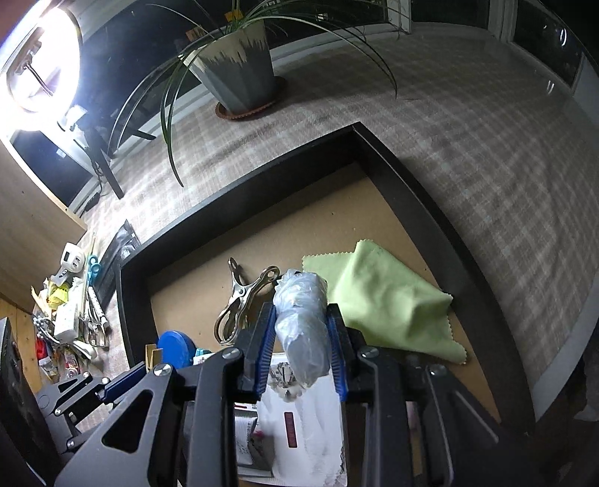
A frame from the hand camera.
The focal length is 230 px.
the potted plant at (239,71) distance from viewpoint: 23.2 cm
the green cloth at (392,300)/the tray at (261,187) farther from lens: The tray
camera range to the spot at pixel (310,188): 23.3 cm
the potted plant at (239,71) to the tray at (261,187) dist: 18.7 cm
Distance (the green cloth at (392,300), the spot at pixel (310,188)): 13.8 cm
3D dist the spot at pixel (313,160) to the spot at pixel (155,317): 24.9 cm
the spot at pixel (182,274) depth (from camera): 23.4 cm
